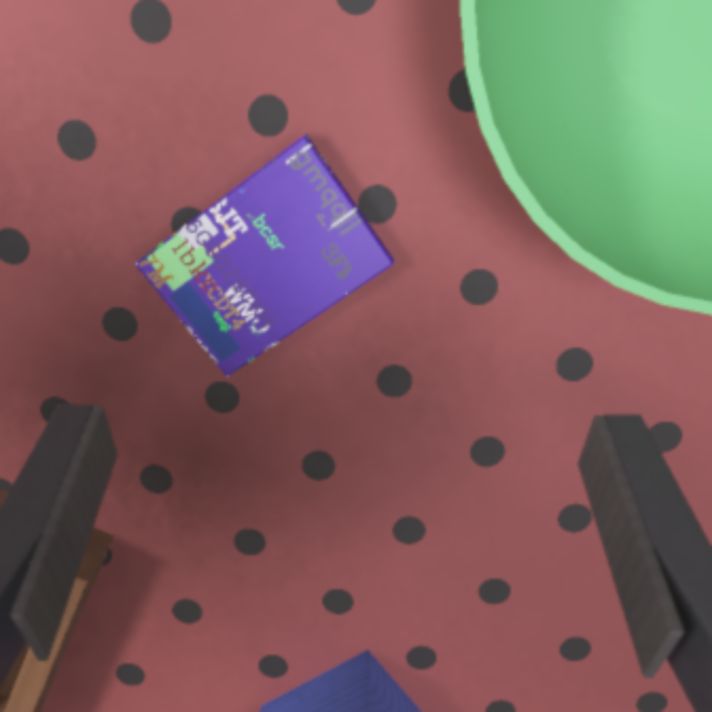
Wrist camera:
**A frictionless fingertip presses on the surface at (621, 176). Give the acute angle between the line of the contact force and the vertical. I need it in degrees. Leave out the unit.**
40

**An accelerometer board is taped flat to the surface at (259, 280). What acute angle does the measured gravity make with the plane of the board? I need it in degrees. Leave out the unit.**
90

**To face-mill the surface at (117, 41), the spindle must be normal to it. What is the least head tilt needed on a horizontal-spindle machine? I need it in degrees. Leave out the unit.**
90

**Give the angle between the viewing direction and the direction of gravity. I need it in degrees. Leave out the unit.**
21

